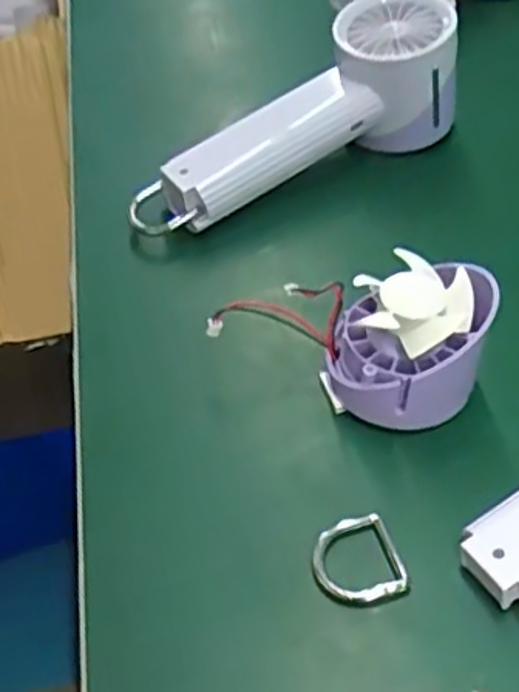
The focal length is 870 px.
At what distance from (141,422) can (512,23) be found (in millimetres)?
366

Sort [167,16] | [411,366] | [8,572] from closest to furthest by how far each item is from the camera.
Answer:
[411,366]
[167,16]
[8,572]

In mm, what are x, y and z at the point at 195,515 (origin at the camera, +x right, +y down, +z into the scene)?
(-30, 81, 413)

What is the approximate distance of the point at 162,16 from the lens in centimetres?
73.7

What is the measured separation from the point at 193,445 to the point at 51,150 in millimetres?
308

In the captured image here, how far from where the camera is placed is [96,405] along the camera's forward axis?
1.278 feet

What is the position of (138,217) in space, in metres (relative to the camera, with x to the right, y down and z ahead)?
(-0.060, -0.064, 0.444)

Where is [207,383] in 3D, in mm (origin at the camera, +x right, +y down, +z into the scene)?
(-23, 17, 389)

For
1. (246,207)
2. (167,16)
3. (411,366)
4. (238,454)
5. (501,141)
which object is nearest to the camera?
(411,366)

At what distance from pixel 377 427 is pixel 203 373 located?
0.083m

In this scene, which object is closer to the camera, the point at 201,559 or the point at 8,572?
the point at 201,559

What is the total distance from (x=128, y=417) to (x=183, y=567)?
0.083 metres

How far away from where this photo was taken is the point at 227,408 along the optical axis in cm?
39.1

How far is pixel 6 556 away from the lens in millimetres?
1178

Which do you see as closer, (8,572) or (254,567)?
(254,567)

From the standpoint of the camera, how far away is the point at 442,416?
351 mm

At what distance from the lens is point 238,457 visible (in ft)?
1.311

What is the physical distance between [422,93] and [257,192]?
0.322ft

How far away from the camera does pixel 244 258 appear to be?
44.3 centimetres

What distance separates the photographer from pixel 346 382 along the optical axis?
1.149 ft

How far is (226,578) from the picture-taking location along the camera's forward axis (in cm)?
41.8

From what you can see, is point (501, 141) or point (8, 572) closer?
point (501, 141)

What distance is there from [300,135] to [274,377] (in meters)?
0.133
